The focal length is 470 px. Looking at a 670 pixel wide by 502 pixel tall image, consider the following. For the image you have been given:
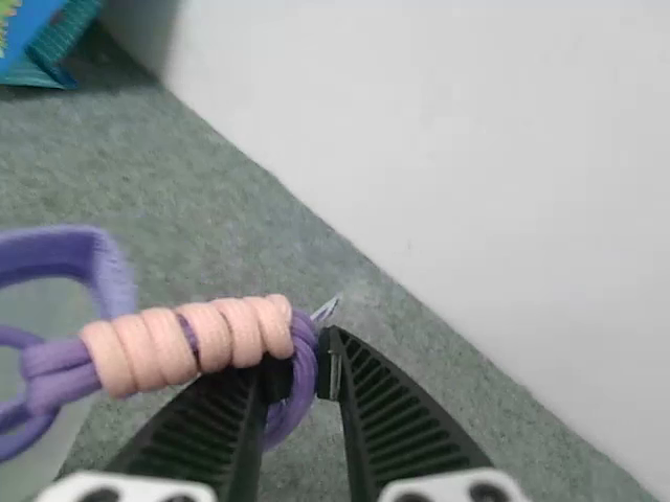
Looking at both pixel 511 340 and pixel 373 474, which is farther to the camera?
pixel 511 340

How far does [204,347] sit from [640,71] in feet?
0.996

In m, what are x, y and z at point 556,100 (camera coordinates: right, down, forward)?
(0.138, -0.099, 0.310)

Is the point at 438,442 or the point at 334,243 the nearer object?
the point at 438,442

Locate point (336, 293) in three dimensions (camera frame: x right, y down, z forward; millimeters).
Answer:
(-8, 36, 404)

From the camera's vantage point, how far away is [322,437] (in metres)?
0.316

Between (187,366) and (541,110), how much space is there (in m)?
0.302

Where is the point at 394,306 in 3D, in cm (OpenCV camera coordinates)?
(4.4, 4.9, 42.0)

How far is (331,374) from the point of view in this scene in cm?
10.9

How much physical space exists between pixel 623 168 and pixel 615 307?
0.345 feet

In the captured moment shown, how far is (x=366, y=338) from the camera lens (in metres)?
0.385

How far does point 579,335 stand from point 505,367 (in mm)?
76

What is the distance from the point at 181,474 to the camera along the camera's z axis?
0.076m

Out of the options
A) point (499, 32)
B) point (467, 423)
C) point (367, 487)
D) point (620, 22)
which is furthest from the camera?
point (467, 423)

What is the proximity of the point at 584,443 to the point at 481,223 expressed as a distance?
0.210 metres

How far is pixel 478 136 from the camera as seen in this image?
1.137ft

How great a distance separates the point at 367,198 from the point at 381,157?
4.2cm

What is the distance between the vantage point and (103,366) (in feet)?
0.263

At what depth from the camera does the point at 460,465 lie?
8.1cm

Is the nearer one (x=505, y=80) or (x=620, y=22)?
(x=620, y=22)

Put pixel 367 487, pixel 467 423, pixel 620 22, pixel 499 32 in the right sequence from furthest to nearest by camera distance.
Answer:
pixel 467 423
pixel 499 32
pixel 620 22
pixel 367 487

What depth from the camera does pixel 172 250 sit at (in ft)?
1.207

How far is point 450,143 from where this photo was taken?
360 millimetres
